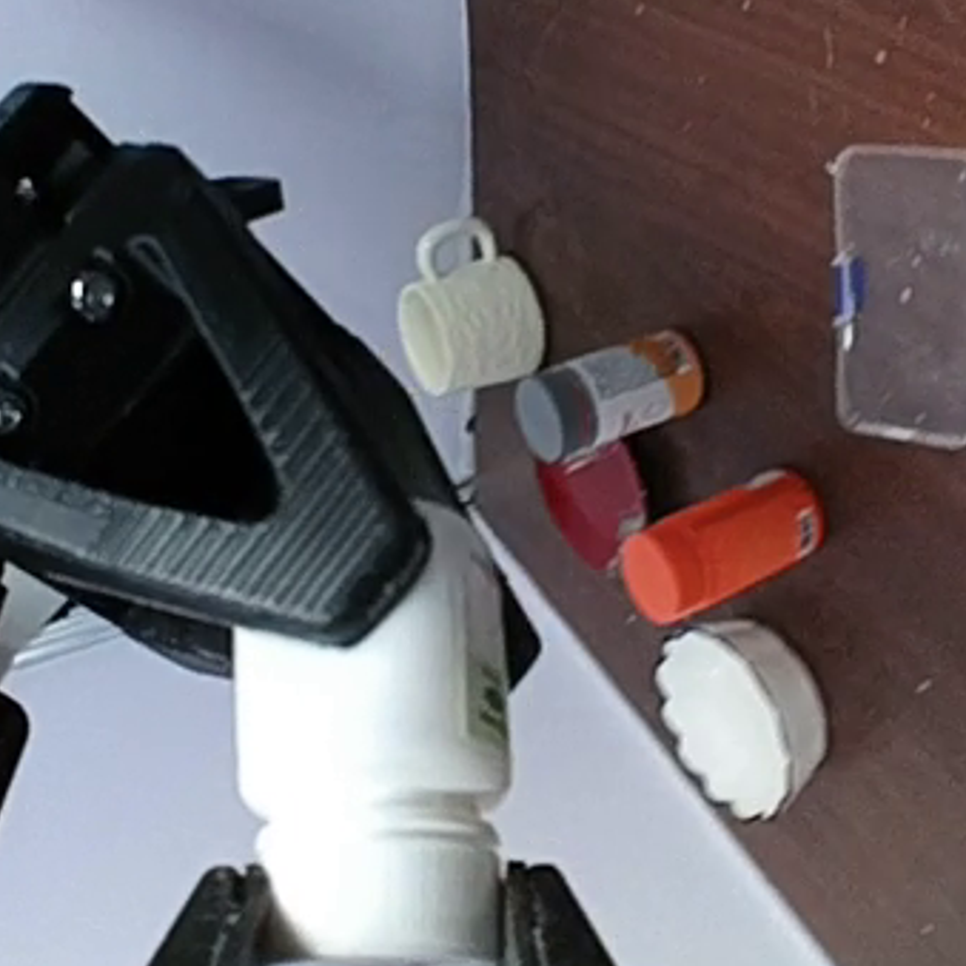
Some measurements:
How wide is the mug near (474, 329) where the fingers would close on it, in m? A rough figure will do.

0.11m

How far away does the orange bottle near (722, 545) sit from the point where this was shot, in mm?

469mm.

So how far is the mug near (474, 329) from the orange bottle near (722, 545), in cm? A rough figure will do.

I get 30cm.

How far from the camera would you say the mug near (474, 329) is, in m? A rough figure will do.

The camera is 0.71m from the mug near (474, 329).

